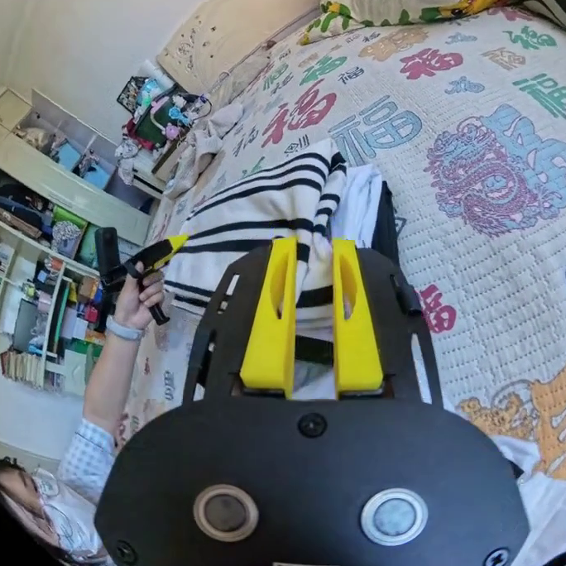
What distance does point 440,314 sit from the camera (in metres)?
0.18

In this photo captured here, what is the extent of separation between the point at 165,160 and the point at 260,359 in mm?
2045

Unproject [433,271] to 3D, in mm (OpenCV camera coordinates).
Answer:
(141, -7, 191)

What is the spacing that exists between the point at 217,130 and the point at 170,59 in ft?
4.86

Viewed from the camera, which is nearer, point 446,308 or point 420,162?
point 446,308

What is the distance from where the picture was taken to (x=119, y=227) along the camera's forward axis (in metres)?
2.14

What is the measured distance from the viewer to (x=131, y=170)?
1688mm

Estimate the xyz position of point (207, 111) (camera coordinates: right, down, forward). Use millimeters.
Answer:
(-502, -1016, 1147)

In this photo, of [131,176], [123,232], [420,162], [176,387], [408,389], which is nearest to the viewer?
[408,389]

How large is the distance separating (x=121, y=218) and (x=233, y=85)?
76.28 inches

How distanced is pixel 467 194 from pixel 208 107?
153.1 cm

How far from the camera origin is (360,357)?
67mm

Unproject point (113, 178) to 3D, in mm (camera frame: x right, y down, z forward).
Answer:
(-2038, -1115, 2183)

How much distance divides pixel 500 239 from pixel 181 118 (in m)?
2.00

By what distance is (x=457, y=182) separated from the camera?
0.19 meters

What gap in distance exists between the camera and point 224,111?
2.479 feet

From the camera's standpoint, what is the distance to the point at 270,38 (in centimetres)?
110.7

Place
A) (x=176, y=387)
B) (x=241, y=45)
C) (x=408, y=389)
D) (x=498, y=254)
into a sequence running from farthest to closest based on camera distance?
(x=241, y=45), (x=176, y=387), (x=498, y=254), (x=408, y=389)

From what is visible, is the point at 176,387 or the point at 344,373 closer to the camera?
the point at 344,373

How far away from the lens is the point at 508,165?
0.14 metres

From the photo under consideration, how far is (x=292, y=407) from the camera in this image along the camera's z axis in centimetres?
5.4

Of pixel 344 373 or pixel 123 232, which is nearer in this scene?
pixel 344 373
